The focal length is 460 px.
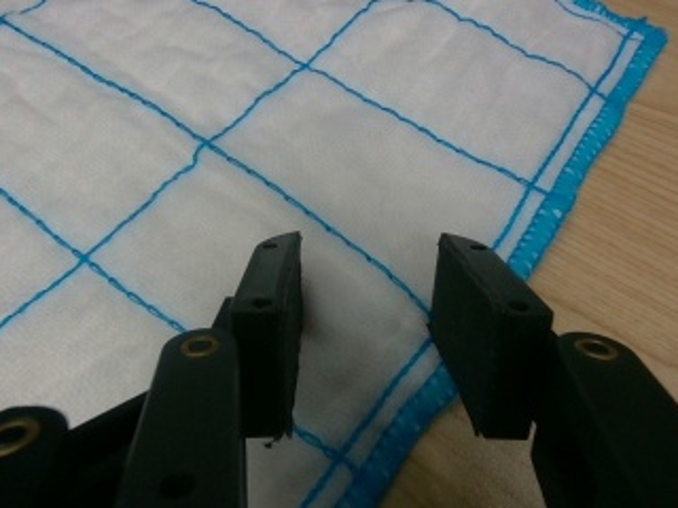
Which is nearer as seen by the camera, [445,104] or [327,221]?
[327,221]

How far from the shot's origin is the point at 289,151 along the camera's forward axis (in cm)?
13.7

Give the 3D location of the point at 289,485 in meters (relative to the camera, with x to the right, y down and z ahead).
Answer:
(-0.010, 0.048, 0.095)

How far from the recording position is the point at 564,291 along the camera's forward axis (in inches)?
4.67

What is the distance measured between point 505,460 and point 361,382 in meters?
0.034

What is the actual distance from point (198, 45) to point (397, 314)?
11.7 centimetres

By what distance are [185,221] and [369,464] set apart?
0.077 meters

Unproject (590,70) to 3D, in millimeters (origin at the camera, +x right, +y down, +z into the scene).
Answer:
(85, -62, 159)

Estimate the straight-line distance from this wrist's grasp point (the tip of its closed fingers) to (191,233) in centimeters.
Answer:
4.7

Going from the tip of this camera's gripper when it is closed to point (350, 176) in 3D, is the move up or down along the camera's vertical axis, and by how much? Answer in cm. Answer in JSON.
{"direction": "up", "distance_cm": 2.9}

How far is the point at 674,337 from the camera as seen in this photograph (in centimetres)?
11.4

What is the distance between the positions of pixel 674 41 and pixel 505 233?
0.111 meters

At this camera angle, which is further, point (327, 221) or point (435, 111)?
point (435, 111)

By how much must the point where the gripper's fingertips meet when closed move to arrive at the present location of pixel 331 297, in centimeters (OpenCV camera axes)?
(-0.7, 0.4, 0.3)

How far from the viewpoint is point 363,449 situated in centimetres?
9.9

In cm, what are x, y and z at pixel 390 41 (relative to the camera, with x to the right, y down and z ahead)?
(1.8, -7.5, 16.2)

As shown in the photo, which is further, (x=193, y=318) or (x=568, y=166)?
(x=568, y=166)

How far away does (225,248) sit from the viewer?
121 mm

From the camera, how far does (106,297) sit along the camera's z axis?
0.113 m

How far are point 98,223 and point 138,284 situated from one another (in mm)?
23

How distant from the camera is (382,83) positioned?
0.152 metres

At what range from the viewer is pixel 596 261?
12.3cm

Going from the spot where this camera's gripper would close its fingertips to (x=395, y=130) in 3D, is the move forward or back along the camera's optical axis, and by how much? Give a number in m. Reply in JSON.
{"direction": "forward", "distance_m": 0.030}

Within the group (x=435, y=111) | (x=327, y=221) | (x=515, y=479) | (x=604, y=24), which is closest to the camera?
(x=515, y=479)

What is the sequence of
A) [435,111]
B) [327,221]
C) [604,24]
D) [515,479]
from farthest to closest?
[604,24] → [435,111] → [327,221] → [515,479]

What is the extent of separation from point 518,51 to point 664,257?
0.277 ft

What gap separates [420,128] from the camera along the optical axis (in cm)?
14.3
